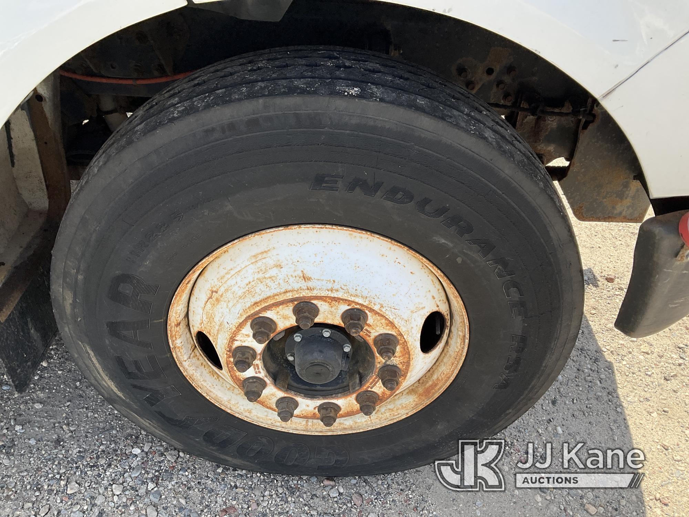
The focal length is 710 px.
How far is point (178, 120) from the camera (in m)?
1.239
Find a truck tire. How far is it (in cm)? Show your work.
Pixel: (299, 220)
Endpoints: (55, 253), (580, 278)
Apparent size = sqrt((580 - 55)**2 + (278 - 253)**2) = 526 px
True size ~ 100.3 cm
Depth = focal length * true size / apparent size = 710 * 100.3 / 526 = 135.4 cm
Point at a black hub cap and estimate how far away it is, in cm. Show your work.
Pixel: (319, 360)
Endpoints: (262, 357), (374, 362)
Apparent size = sqrt((374 - 262)**2 + (362 - 357)**2) = 112 px
True size ~ 23.2 cm
Depth = focal length * true size / apparent size = 710 * 23.2 / 112 = 147.1 cm
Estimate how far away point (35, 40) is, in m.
1.129
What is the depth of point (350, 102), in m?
1.225
